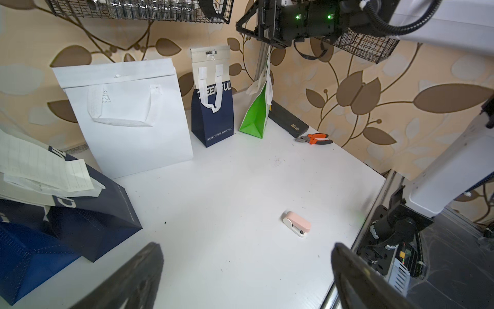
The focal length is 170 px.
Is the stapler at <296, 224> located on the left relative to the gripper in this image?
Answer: no
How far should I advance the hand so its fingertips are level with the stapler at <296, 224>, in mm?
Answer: 247
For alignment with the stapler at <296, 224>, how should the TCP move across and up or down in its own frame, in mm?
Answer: right by 125 and down by 253
